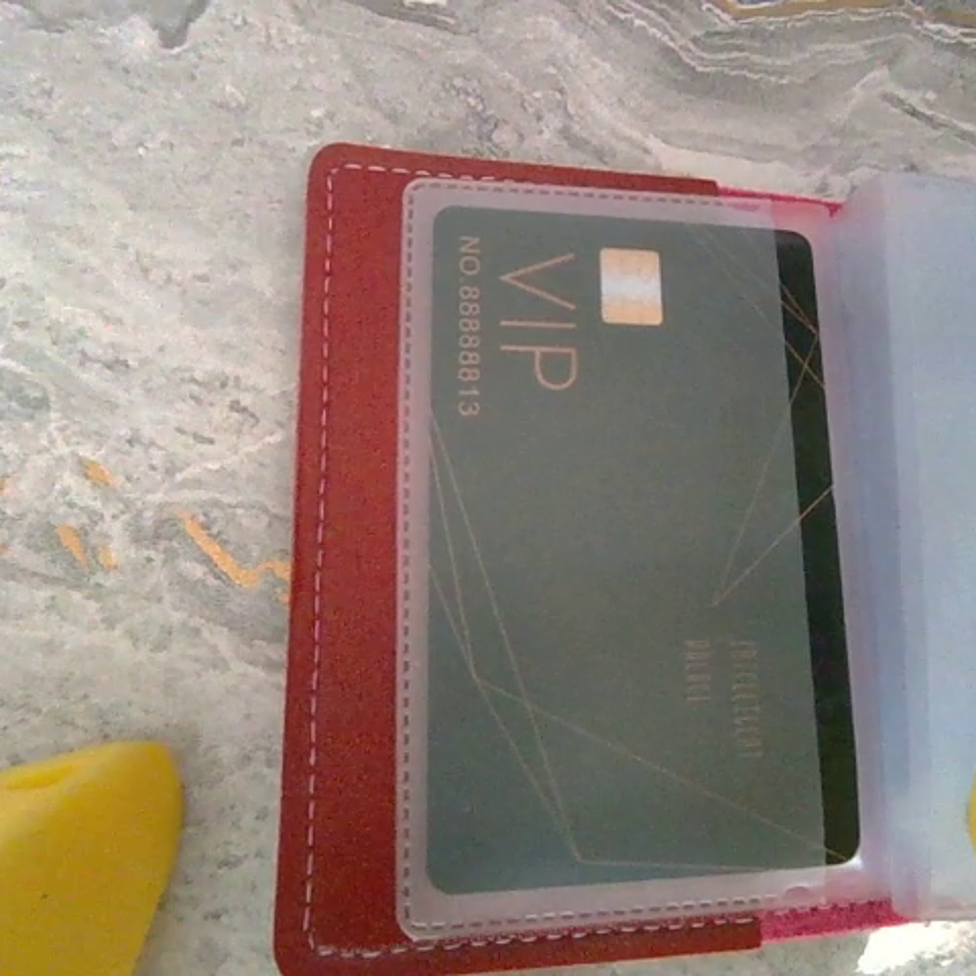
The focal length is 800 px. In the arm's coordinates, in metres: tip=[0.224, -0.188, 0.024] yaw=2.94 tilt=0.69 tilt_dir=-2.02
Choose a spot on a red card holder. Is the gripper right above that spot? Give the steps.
Red card holder: pixel (336, 905)
Going straight down, the gripper lands at: (567, 786)
Gap right in the picture ≈ -0.027 m
Gap up in the picture ≈ -0.013 m
Picture right, in the arm's axes = (cos(yaw), sin(yaw)) = (cos(2.94), sin(2.94)) = (-0.980, 0.200)
Picture up, in the arm's axes = (-sin(yaw), cos(yaw)) = (-0.200, -0.980)
Move = gap right × picture right + gap up × picture up = -0.027 × (-0.980, 0.200) + (-0.013) × (-0.200, -0.980) = (0.029, 0.007) m
Target = tip + move = (0.224, -0.188) + (0.029, 0.007) = (0.253, -0.181) m
Length of the move = √(0.029² + 0.007²) = 0.030 m
Lined up (within 0.02 m)? 0.030 ≥ 0.02, so no
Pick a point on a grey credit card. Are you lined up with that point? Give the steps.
Grey credit card: pixel (639, 669)
Going straight down, the gripper lands at: (567, 786)
Gap right in the picture ≈ 0.008 m
Gap up in the picture ≈ 0.014 m
Picture right, in the arm's axes = (cos(yaw), sin(yaw)) = (cos(2.94), sin(2.94)) = (-0.980, 0.200)
Picture up, in the arm's axes = (-sin(yaw), cos(yaw)) = (-0.200, -0.980)
Move = gap right × picture right + gap up × picture up = 0.008 × (-0.980, 0.200) + 0.014 × (-0.200, -0.980) = (-0.011, -0.012) m
Target = tip + move = (0.224, -0.188) + (-0.011, -0.012) = (0.213, -0.200) m
Length of the move = √((-0.011)² + (-0.012)²) = 0.016 m
Lined up (within 0.02 m)? 0.016 < 0.02, so yes
